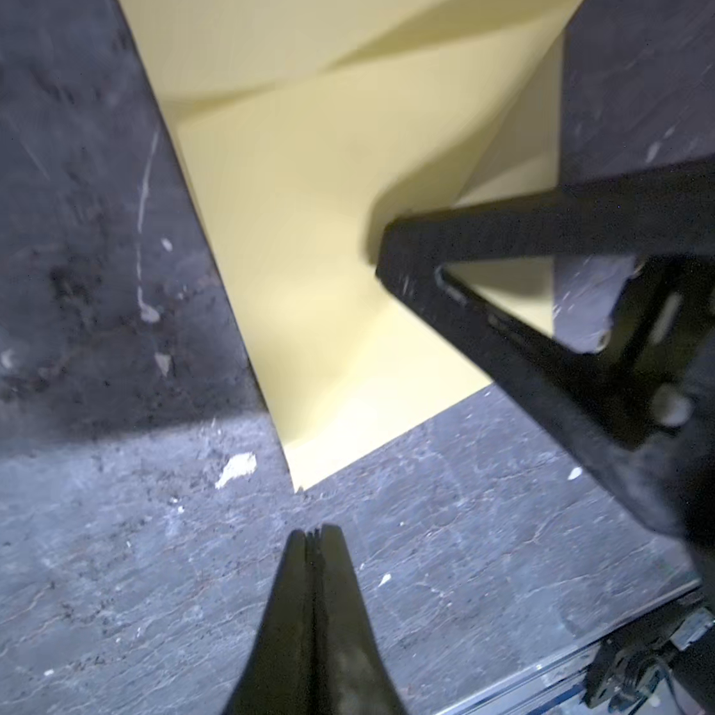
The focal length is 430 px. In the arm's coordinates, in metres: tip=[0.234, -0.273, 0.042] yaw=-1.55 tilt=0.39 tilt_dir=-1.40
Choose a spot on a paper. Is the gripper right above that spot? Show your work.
Paper: pixel (356, 76)
Going straight down, the gripper lands at: (266, 456)
Gap right in the image ≈ 0.023 m
Gap up in the image ≈ 0.092 m
Image right, in the arm's axes = (cos(yaw), sin(yaw)) = (cos(-1.55), sin(-1.55)) = (0.021, -1.000)
Image up, in the arm's axes = (-sin(yaw), cos(yaw)) = (1.000, 0.021)
Move = gap right × image right + gap up × image up = 0.023 × (0.021, -1.000) + 0.092 × (1.000, 0.021) = (0.092, -0.021) m
Goal = tip + move = (0.234, -0.273) + (0.092, -0.021) = (0.326, -0.294) m
Distance to move = √(0.092² + (-0.021)²) = 0.094 m
Lined up (within 0.02 m)? 0.094 ≥ 0.02, so no
